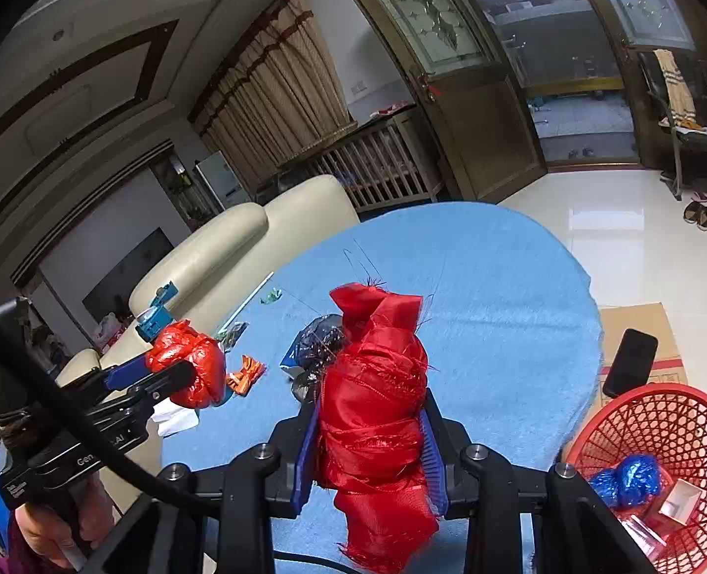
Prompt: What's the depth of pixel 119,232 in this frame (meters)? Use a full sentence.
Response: The camera is separated from pixel 119,232 by 3.176 meters.

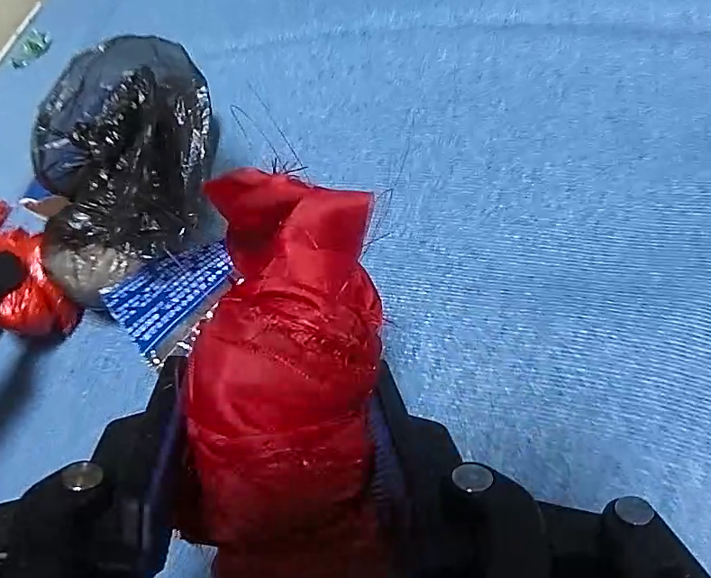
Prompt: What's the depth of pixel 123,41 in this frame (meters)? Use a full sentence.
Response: The camera is separated from pixel 123,41 by 0.211 meters.

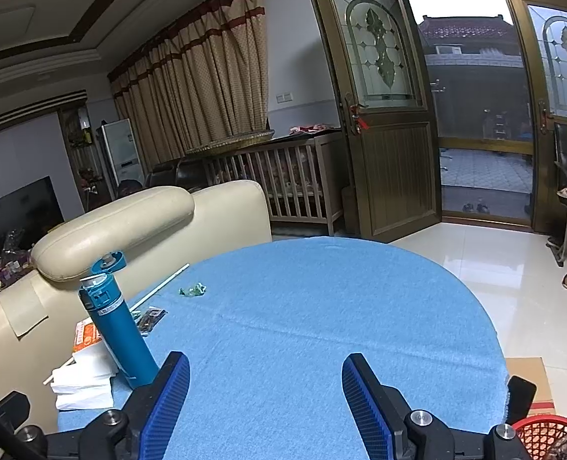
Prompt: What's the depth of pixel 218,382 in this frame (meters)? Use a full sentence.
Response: The camera is separated from pixel 218,382 by 0.449 meters.

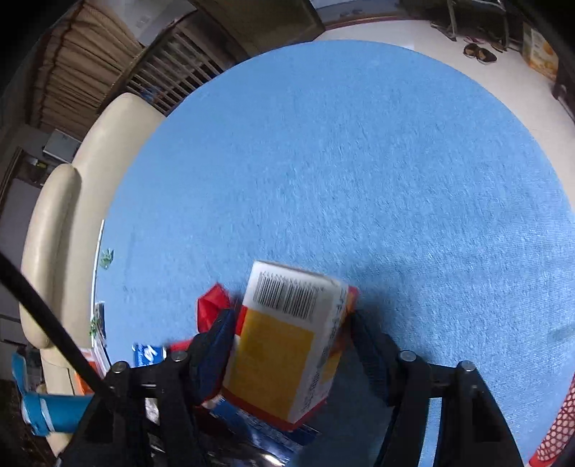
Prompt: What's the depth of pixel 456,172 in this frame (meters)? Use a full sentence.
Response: The camera is separated from pixel 456,172 by 0.110 meters.

